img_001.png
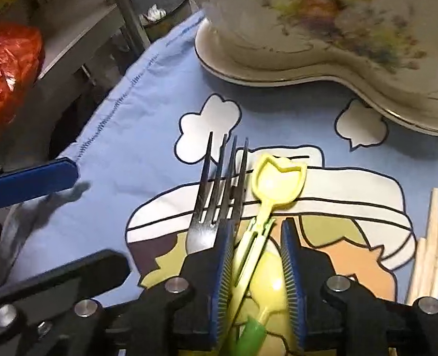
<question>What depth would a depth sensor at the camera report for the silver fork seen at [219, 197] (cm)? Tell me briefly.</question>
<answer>About 14.5 cm.</answer>
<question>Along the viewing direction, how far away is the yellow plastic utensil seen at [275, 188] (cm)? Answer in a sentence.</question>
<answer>The camera is 14.0 cm from the yellow plastic utensil seen at [275, 188].</answer>
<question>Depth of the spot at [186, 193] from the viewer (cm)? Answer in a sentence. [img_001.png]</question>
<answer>The spot at [186, 193] sits about 15.1 cm away.</answer>
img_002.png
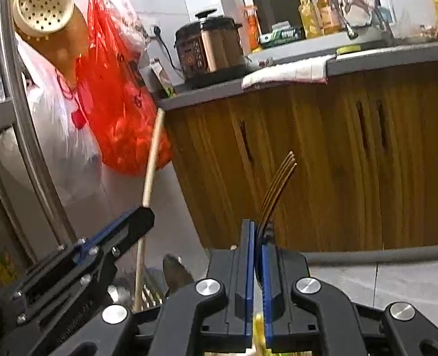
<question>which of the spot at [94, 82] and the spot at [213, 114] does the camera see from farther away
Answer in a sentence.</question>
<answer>The spot at [213, 114] is farther.</answer>
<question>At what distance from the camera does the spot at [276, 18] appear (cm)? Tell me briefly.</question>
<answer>143.2 cm, roughly.</answer>
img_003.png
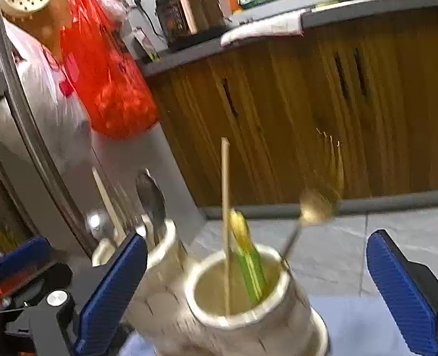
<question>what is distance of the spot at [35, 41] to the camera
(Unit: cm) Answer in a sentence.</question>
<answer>Its depth is about 64.6 cm.</answer>
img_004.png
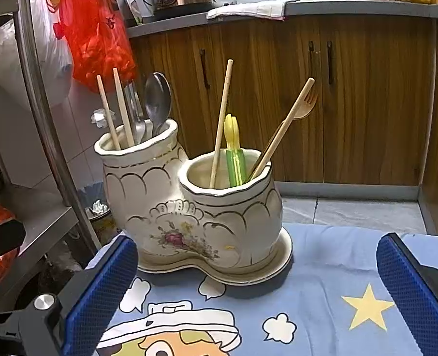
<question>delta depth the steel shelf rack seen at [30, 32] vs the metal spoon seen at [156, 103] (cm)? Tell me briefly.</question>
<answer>By about 13.4 cm.</answer>
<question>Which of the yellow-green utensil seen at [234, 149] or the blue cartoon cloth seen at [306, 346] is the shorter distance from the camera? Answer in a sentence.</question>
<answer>The nearer one is the blue cartoon cloth.</answer>
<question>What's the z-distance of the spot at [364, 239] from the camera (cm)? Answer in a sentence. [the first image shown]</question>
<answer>Its depth is about 12.0 cm.</answer>
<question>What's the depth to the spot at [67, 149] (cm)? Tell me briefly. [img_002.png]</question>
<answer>About 64.2 cm.</answer>
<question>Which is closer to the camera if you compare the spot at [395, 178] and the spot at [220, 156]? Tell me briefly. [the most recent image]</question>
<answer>Looks like the spot at [220, 156].</answer>
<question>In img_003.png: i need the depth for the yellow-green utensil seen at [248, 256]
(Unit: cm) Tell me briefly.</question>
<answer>23.2 cm.</answer>
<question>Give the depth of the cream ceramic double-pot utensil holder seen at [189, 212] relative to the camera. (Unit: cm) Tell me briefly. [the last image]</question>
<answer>Looks like 25.3 cm.</answer>
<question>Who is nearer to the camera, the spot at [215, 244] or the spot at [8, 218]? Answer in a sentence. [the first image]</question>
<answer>It's the spot at [215, 244].</answer>
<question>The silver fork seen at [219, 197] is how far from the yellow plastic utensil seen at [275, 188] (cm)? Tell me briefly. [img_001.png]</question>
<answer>roughly 2.7 cm</answer>
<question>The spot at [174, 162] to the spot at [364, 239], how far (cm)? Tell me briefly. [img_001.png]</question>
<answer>Roughly 10.4 cm.</answer>
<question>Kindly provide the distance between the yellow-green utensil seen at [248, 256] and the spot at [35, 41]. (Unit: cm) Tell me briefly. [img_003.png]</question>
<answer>Looks like 80.4 cm.</answer>
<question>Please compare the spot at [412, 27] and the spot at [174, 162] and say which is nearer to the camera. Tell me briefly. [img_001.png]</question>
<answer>Going with the spot at [412, 27].</answer>
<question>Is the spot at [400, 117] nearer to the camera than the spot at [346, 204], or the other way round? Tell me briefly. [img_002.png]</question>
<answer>Should be the spot at [400, 117].</answer>
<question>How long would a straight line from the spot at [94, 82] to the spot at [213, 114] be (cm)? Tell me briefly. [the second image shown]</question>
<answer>approx 45.3 cm</answer>
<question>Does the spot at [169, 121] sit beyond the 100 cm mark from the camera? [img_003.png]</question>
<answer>yes</answer>
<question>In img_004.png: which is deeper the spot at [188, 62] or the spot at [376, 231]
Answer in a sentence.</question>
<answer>The spot at [188, 62] is the farther one.</answer>
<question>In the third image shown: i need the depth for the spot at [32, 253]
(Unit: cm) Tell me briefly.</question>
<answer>21.9 cm from the camera.</answer>
